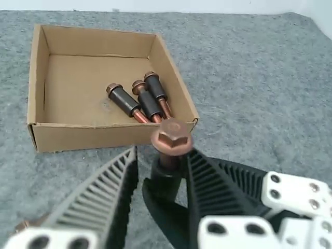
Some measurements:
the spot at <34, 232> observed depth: 71 millimetres
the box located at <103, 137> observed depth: 209 millimetres
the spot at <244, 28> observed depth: 489 millimetres
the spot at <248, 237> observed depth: 70 millimetres
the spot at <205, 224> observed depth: 75 millimetres
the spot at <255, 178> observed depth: 125 millimetres
